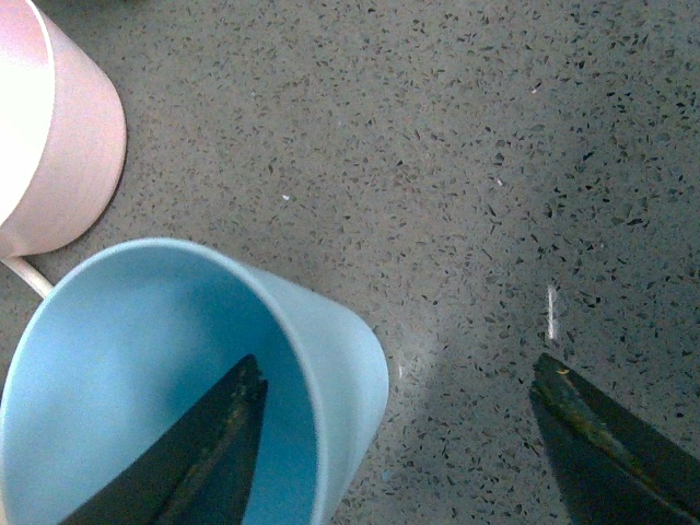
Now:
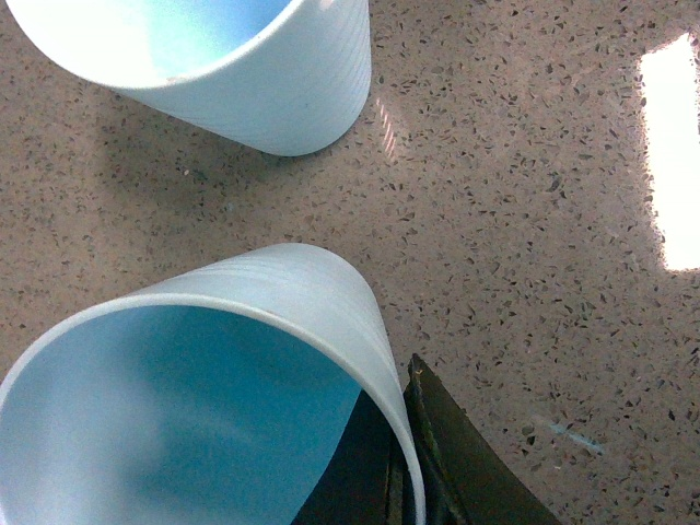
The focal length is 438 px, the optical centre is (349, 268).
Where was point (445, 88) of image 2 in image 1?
out of view
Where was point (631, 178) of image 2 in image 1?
out of view
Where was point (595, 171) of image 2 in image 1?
out of view
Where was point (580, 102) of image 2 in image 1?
out of view
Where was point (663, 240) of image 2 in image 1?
out of view
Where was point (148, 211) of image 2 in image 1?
out of view
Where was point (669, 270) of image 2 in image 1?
out of view
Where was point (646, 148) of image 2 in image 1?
out of view
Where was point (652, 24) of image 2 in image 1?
out of view
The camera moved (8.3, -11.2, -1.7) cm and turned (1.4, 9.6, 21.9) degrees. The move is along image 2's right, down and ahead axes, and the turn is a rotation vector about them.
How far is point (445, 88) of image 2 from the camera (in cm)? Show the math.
Same point in image 1: out of view, so can't triangulate
Estimated depth ≈ 15.6 cm
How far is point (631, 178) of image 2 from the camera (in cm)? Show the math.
Same point in image 1: out of view, so can't triangulate
Estimated depth ≈ 14.4 cm
